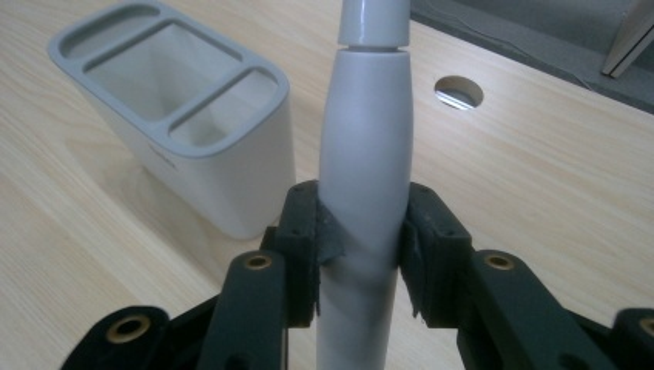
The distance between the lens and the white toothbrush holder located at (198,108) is 178 mm.
